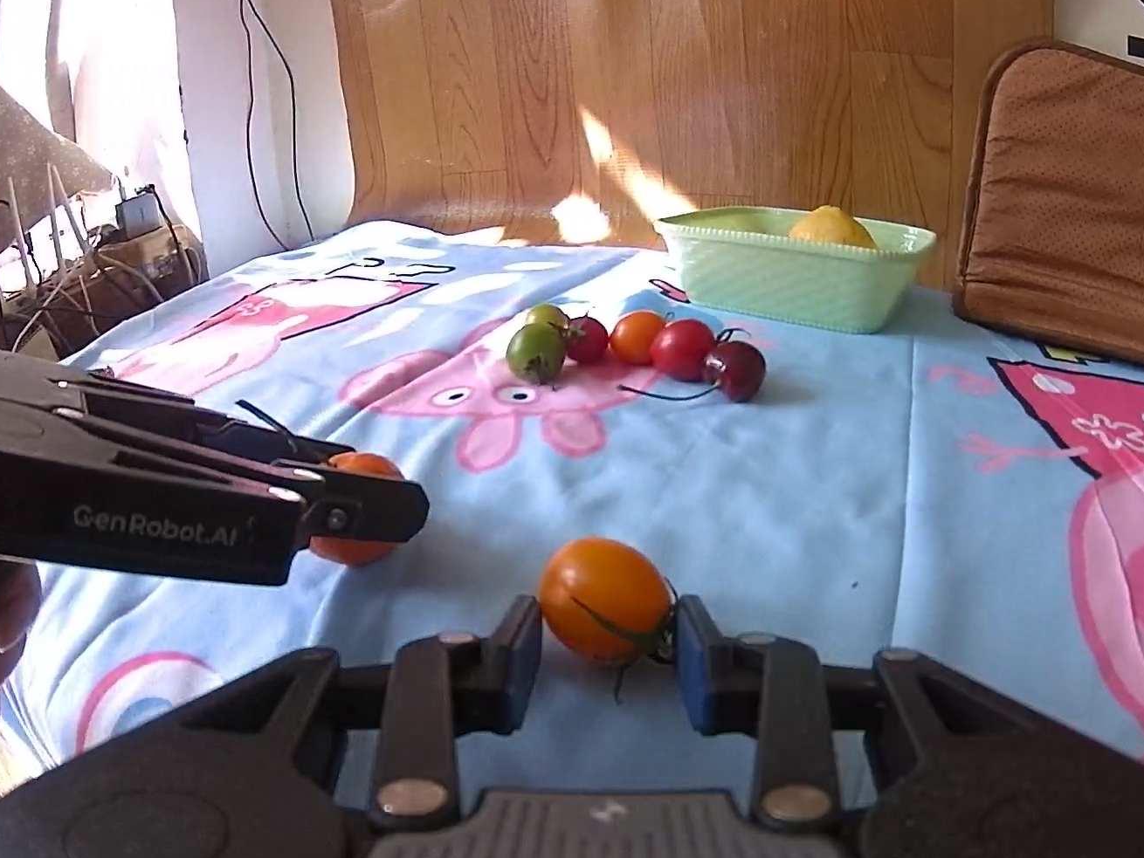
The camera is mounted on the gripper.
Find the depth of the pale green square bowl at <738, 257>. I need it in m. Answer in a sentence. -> Relative to the camera, the pale green square bowl at <738, 257> sits at a depth of 0.366 m.
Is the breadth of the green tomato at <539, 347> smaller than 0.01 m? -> no
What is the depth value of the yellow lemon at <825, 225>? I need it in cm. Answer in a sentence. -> The yellow lemon at <825, 225> has a depth from the camera of 40.4 cm.
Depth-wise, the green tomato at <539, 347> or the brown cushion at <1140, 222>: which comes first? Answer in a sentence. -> Out of the green tomato at <539, 347> and the brown cushion at <1140, 222>, closest to the camera is the green tomato.
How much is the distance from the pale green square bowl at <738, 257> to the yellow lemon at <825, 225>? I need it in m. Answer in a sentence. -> The straight-line distance between the pale green square bowl at <738, 257> and the yellow lemon at <825, 225> is 0.090 m.
